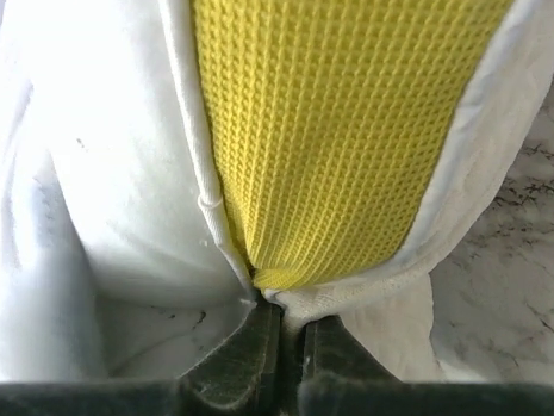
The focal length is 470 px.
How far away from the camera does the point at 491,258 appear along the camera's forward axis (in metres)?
0.257

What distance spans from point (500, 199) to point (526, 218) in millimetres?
20

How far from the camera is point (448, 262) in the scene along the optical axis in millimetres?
302

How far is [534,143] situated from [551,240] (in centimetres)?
4.7

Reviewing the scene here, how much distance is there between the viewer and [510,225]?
0.783 feet

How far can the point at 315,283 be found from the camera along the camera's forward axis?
0.110 m

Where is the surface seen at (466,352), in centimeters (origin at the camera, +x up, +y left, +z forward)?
(-9.6, -12.6, 29.5)

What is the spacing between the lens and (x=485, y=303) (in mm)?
269

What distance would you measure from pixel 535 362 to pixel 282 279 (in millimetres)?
195

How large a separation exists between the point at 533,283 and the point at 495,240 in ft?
0.110

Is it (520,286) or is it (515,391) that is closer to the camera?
(515,391)

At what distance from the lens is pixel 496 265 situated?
0.834 ft

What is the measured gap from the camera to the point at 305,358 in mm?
87

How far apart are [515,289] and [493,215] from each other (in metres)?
0.042

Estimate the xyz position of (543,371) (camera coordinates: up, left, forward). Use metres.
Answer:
(-0.086, -0.141, 0.228)

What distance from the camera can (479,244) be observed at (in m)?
0.266

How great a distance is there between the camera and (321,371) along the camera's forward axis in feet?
0.252

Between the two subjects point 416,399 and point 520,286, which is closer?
point 416,399

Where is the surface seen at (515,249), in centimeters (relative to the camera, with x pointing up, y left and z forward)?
(-2.2, -12.7, 23.7)

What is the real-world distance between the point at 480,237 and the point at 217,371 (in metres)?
0.226
